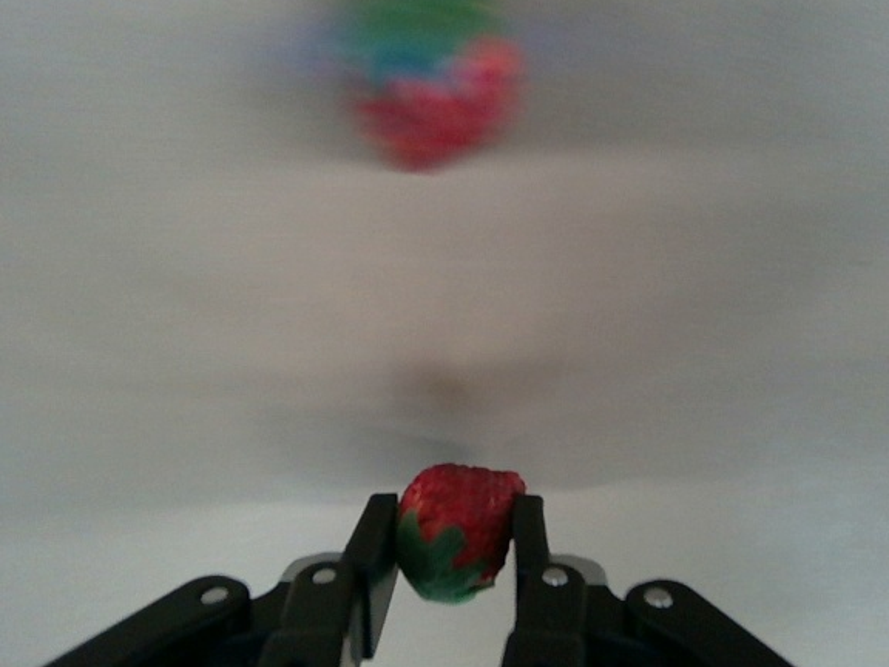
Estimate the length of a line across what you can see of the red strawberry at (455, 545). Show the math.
Physical size ≈ 3.2 cm
Edge pixels: (449, 600), (466, 467)
Apparent size = √((466 − 449)² + (600 − 467)²) = 134 px
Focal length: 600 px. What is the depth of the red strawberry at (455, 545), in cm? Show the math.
Depth = focal length × physical size / apparent size = 600 × 3.2 / 134 = 14.3 cm
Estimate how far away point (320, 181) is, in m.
0.135
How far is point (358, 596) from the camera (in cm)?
12.1
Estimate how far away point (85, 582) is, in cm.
19.6
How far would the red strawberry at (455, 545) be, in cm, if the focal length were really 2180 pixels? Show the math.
Depth = focal length × physical size / apparent size = 2180 × 3.2 / 134 = 52.1 cm
